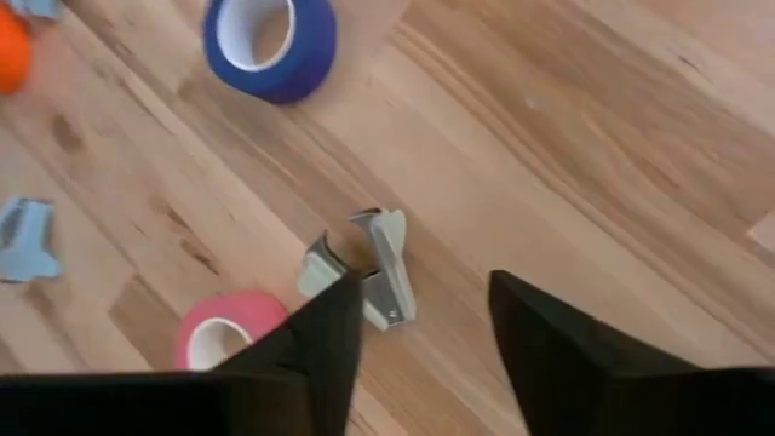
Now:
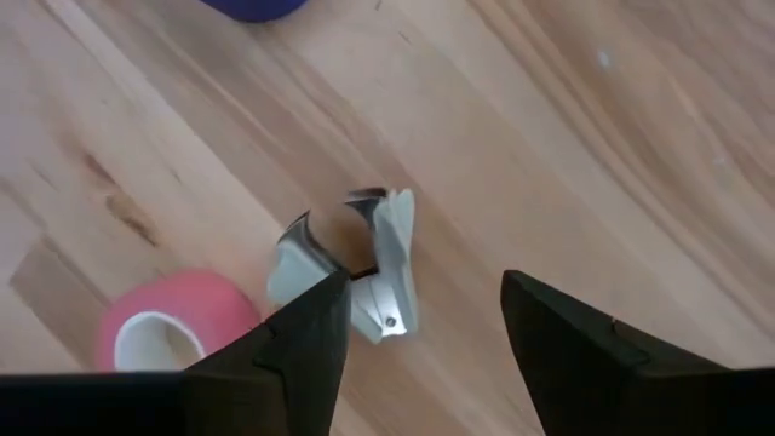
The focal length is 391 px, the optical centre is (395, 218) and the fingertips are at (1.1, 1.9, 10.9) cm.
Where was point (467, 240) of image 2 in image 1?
[446, 243]
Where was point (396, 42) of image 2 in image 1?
[384, 107]
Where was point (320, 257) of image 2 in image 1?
[335, 262]
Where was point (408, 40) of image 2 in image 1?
[392, 105]
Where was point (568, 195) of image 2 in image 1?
[518, 204]
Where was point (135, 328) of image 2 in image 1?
[202, 332]
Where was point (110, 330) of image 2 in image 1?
[184, 334]
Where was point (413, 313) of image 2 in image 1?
[410, 304]
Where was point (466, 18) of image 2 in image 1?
[430, 86]
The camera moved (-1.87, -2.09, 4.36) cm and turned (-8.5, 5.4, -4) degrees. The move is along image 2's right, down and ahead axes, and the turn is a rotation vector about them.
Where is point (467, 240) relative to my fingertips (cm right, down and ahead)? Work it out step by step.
Same point in image 1: (446, 243)
Lens distortion: small
With the camera's turn undone = (446, 243) rotated by (8.5, -5.4, 4) degrees = (409, 187)
Parallax in x = 409 − 467 = -58 px
Pixels from centre = 409 − 395 = 14 px
Depth = (focal length × move right − pixels from centre × move ahead) ÷ parallax = (391 × (-1.87) − 14 × 4.36) ÷ (-58) = (-731.17 − 61.04) ÷ (-58) = -792.21 ÷ (-58) = 13.7 cm
Right of the camera = (x − centre x) × depth ÷ focal length = (467 − 395) × 13.7 ÷ 391 = 2.5 cm
Down from the camera = (y − centre y) × depth ÷ focal length = (240 − 218) × 13.7 ÷ 391 = 0.8 cm
Offset = (right, down, depth) − fingertips = (2.5, 0.8, 13.7) − (1.1, 1.9, 10.9) = (1.4, -1.1, 2.8) cm
Between the fingers? no
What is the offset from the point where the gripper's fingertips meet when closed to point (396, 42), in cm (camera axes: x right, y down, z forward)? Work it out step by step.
Same point in image 1: (384, 107)
Lens distortion: small
With the camera's turn undone = (384, 107) rotated by (8.5, -5.4, 4) degrees = (356, 38)
Parallax in x = 356 − 396 = -40 px
Pixels from centre = 356 − 395 = -39 px
Depth = (focal length × move right − pixels from centre × move ahead) ÷ parallax = (391 × (-1.87) − (-39) × 4.36) ÷ (-40) = (-731.17 − (-170.04)) ÷ (-40) = -561.13 ÷ (-40) = 14.0 cm
Right of the camera = (x − centre x) × depth ÷ focal length = (396 − 395) × 14.0 ÷ 391 = 0.0 cm
Down from the camera = (y − centre y) × depth ÷ focal length = (42 − 218) × 14.0 ÷ 391 = -6.3 cm
Offset = (right, down, depth) − fingertips = (0.0, -6.3, 14.0) − (1.1, 1.9, 10.9) = (-1.1, -8.2, 3.1) cm
Between the fingers? no
